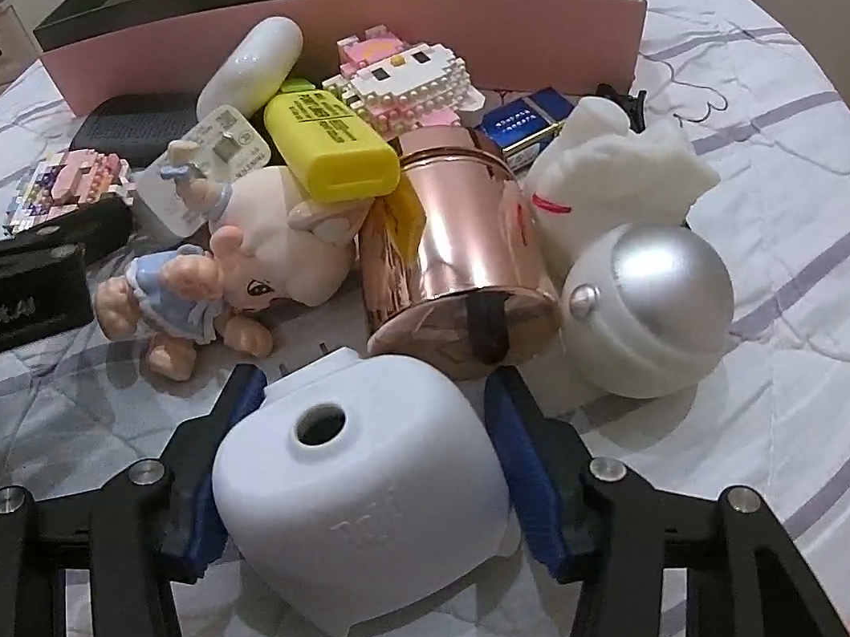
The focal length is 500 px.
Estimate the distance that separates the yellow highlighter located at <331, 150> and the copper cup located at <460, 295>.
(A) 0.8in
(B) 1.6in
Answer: B
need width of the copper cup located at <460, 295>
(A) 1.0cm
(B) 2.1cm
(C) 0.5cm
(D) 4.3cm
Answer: D
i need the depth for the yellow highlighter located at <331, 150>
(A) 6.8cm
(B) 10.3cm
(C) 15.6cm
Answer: B
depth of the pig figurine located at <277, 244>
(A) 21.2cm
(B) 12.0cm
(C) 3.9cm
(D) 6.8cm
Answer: B
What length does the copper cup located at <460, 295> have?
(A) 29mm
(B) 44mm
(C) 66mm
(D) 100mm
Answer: C
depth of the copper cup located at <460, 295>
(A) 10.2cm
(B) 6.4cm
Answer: A
